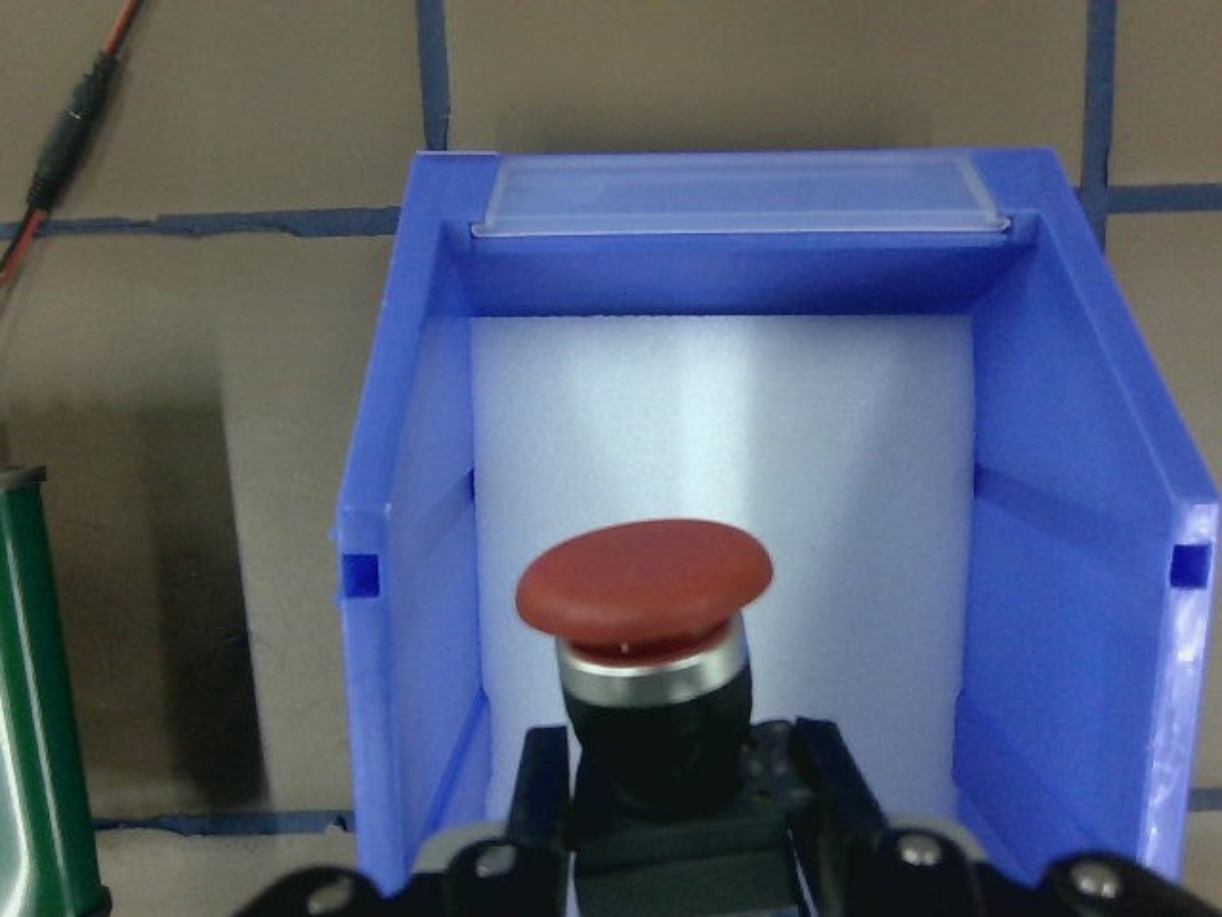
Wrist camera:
how long is the red button at [663, 581]
Measure in inches. Answer in JSON.
Answer: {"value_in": 1.7}
I'd like the distance from the camera to the red button at [663, 581]. Measure in inches. Answer in JSON.
Answer: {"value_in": 5.5}
